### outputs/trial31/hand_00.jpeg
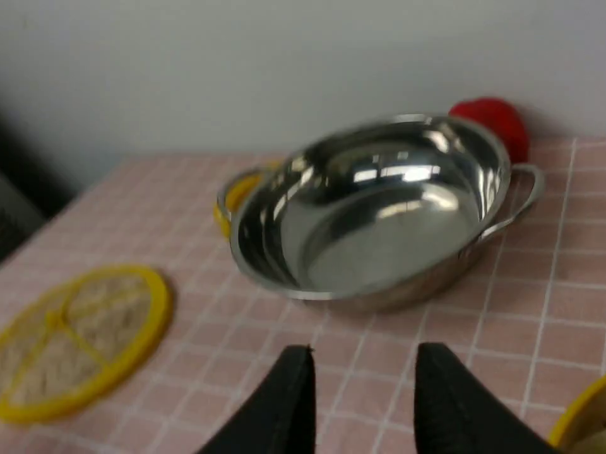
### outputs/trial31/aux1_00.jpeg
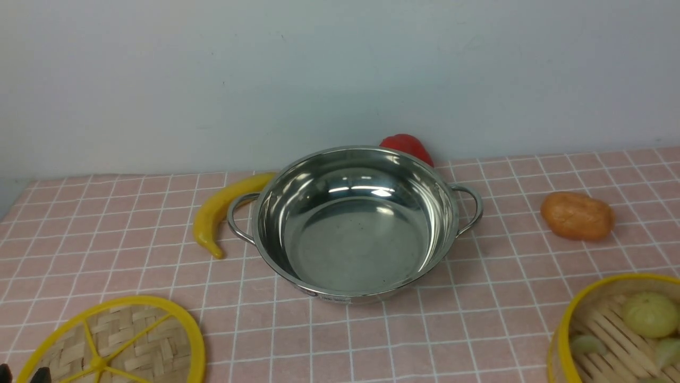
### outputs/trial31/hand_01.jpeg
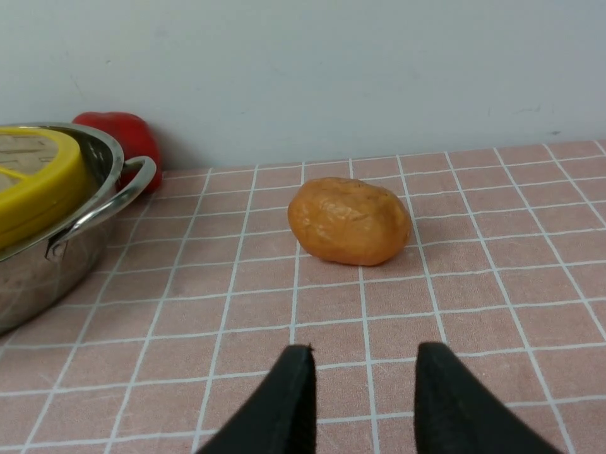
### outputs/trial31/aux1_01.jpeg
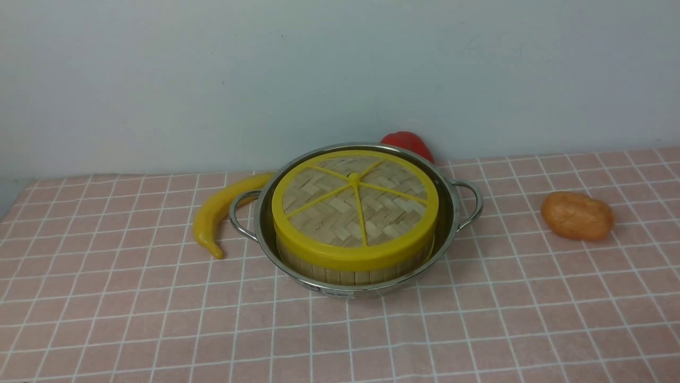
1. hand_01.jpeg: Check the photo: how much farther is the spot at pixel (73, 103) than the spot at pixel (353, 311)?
200 millimetres
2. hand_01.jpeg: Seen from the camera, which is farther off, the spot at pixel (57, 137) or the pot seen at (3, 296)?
the spot at pixel (57, 137)
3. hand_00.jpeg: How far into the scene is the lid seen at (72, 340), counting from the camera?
599 millimetres
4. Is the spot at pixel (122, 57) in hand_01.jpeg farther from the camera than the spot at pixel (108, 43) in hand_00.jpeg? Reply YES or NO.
NO
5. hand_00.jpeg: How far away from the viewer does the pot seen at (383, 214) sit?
574 millimetres
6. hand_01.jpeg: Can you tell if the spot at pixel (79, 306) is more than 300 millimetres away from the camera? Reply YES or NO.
YES
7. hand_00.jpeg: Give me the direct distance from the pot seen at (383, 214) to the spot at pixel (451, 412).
494 millimetres
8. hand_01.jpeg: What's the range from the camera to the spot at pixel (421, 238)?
445 millimetres
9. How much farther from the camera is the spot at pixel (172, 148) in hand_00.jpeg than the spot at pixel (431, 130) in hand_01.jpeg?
363 millimetres
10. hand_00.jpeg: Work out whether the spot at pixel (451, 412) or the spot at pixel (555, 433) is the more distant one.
the spot at pixel (555, 433)
